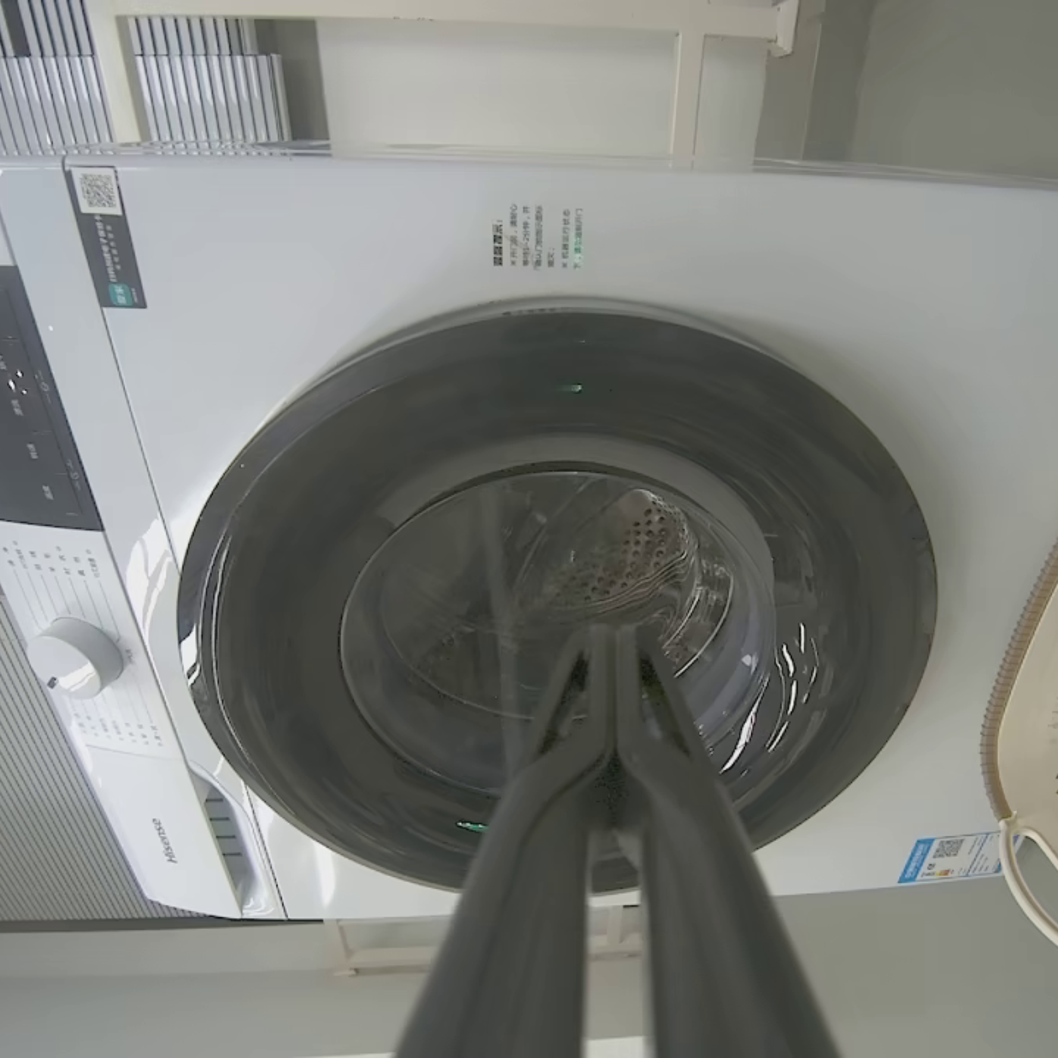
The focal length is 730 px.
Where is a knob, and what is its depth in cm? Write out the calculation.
Pixel: (75, 659)
Endpoints: (48, 625), (100, 689)
Span in pixels = √((100 - 48)² + (689 - 625)²) = 82 px
Actual span ≈ 5.2 cm
Depth = focal length · actual span / span in pixels = 730 · 5.2 / 82 = 46.3 cm
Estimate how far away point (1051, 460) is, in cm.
46.0
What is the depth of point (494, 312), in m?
0.36
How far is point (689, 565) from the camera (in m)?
0.53
